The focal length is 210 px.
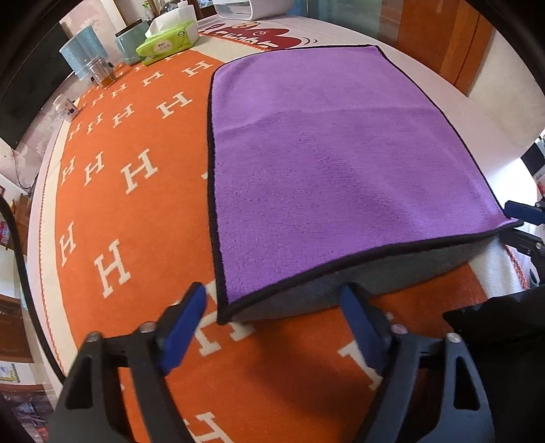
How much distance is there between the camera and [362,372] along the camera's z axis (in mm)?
107

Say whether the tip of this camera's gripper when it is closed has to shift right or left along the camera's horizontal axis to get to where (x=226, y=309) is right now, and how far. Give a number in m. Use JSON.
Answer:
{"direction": "left", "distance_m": 0.027}

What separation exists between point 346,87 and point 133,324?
32.1 cm

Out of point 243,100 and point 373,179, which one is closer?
point 373,179

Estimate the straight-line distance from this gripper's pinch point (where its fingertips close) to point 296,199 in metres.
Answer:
0.06

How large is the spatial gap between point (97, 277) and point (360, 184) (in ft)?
0.84

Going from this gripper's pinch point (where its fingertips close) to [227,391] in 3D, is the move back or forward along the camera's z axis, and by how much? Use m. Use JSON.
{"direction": "back", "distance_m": 0.018}

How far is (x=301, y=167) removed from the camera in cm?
15.6

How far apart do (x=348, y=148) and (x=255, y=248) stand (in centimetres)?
11.2

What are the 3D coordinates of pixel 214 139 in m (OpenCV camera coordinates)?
(-0.052, -0.085, 0.177)

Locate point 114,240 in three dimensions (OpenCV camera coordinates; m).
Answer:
(-0.154, 0.010, 0.164)

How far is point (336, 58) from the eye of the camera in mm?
216

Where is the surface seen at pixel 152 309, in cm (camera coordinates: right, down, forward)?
(-9.4, 6.2, 13.8)

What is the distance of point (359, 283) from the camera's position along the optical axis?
10.8cm

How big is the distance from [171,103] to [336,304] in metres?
0.30

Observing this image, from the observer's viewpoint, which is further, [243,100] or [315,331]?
[243,100]

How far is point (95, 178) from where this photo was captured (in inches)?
7.93

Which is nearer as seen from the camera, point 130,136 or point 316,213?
point 316,213

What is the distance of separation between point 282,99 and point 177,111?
13.3 cm

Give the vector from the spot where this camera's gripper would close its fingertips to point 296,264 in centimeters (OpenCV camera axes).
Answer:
(1.7, -1.3, 0.2)

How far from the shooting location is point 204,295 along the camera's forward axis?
105 millimetres

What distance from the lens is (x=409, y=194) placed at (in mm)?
139

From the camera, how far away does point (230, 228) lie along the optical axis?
0.481ft

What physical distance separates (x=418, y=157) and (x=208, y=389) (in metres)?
0.26

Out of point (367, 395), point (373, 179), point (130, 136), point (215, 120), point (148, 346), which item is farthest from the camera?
point (130, 136)

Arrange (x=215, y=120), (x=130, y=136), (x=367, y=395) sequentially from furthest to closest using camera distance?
1. (x=130, y=136)
2. (x=215, y=120)
3. (x=367, y=395)

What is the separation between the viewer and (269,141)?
0.17m
